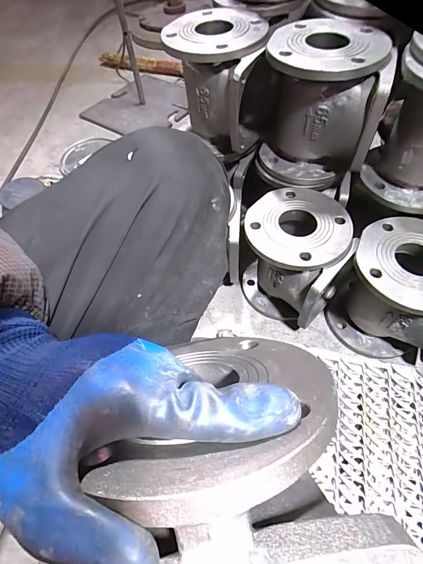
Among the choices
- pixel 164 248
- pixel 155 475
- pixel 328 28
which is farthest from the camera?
pixel 328 28

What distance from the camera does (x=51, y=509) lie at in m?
0.123

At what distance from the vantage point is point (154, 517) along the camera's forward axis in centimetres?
12.7

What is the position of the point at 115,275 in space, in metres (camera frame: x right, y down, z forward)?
(-0.076, -0.005, 0.254)

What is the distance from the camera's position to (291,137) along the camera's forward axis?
1.904ft

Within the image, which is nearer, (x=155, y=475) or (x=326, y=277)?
(x=155, y=475)

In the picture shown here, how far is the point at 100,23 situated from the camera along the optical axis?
1267mm

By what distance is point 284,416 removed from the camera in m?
0.150

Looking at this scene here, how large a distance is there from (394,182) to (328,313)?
267 millimetres

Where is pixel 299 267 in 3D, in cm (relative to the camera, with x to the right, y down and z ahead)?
(14.0, -2.3, 50.8)

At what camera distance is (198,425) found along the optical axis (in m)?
0.143

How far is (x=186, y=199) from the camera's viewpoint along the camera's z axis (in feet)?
0.816

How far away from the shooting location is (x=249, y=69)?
1.646 ft

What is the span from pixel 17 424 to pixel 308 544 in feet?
0.430

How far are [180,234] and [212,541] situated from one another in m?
0.194

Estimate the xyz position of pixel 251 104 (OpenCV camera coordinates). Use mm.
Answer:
(73, -328, 589)

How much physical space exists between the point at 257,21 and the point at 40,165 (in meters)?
0.812

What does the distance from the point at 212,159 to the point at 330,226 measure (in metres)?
0.334

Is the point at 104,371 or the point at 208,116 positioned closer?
the point at 104,371

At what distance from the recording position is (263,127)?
63.9 cm

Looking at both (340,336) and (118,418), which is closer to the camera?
(118,418)

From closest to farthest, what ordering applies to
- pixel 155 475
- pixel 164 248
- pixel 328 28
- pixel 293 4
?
1. pixel 155 475
2. pixel 164 248
3. pixel 328 28
4. pixel 293 4

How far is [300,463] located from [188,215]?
184 millimetres
